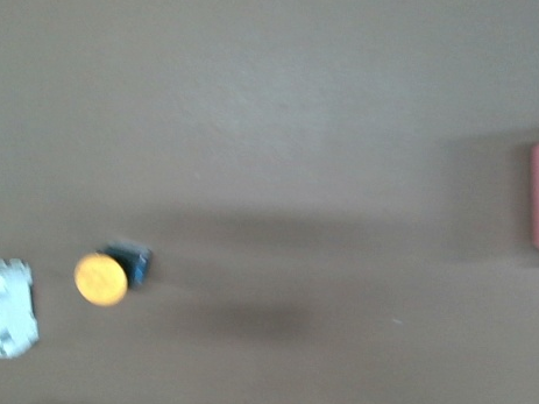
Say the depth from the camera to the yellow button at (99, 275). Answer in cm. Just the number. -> 35
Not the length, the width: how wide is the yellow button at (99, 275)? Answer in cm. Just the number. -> 4
